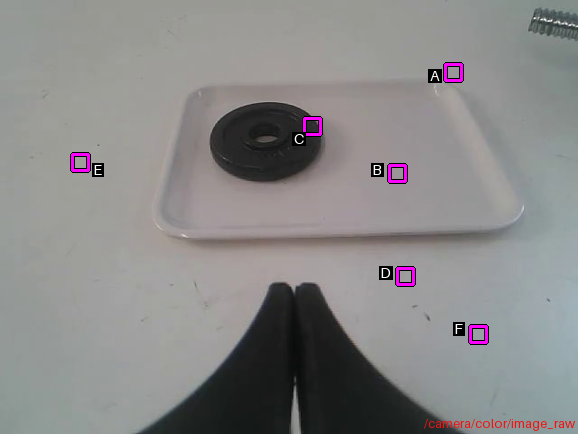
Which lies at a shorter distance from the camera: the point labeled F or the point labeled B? The point labeled F.
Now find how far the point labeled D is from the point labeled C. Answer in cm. Approx. 15.1 cm.
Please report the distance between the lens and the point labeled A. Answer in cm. Approx. 46.4 cm.
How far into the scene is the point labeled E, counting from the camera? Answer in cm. Approx. 36.0 cm.
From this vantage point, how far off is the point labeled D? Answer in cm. Approx. 27.5 cm.
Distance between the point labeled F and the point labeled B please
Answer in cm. Approx. 13.8 cm.
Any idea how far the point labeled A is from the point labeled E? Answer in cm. Approx. 36.8 cm.
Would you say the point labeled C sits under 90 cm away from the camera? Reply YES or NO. YES.
